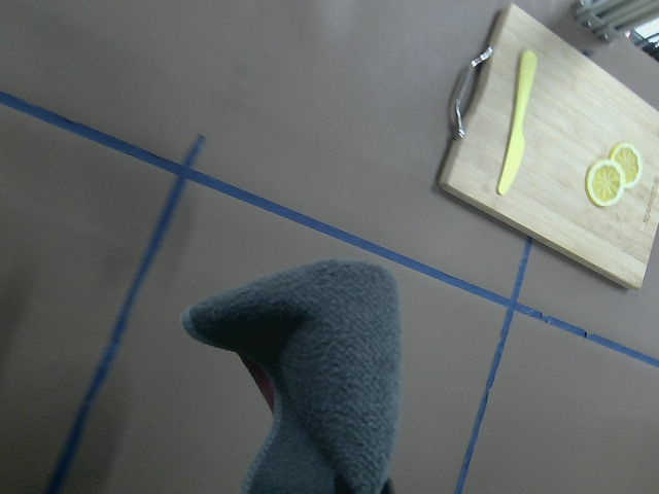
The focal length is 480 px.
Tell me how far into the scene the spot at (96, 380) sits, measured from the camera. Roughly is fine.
0.41 m
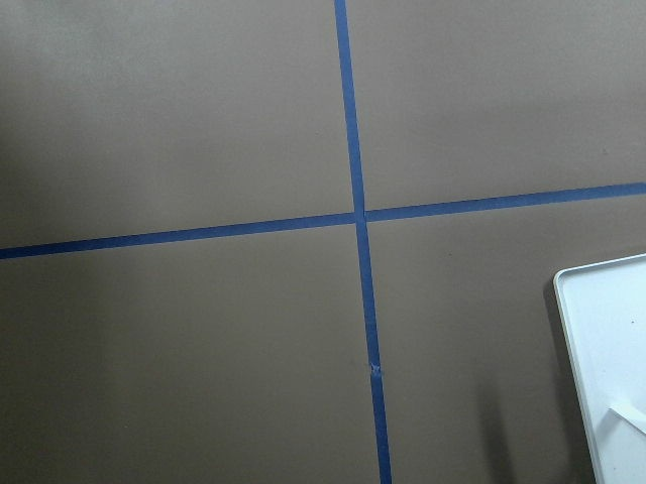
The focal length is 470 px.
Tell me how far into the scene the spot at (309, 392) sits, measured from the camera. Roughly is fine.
0.41 m
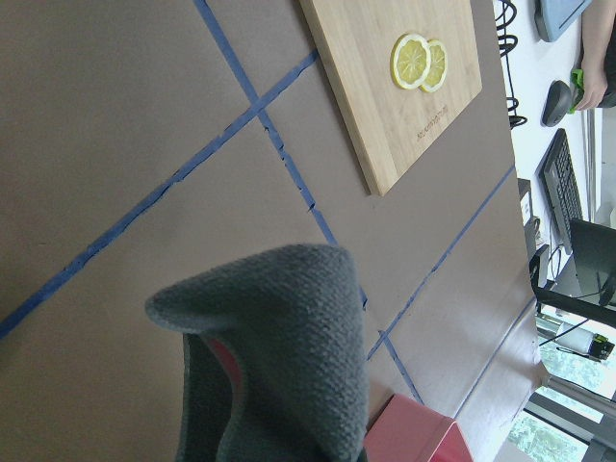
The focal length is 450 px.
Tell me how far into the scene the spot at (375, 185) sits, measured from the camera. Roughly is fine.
0.52 m
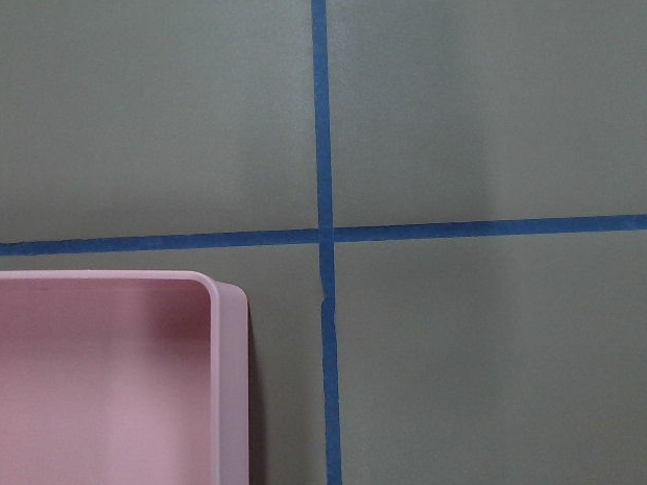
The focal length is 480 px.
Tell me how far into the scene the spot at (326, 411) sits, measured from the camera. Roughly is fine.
0.33 m
